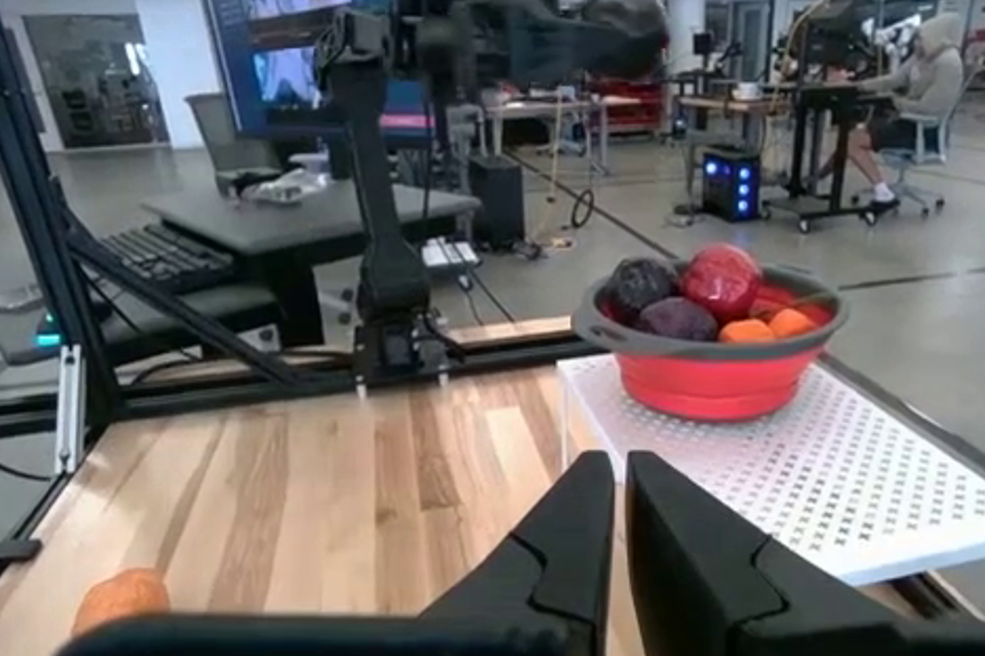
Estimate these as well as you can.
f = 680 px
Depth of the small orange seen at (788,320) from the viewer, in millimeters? about 501 millimetres
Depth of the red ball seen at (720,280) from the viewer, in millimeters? about 513 millimetres
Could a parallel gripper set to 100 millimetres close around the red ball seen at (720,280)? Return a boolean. true
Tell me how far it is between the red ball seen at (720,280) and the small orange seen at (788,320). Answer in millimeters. about 57 millimetres
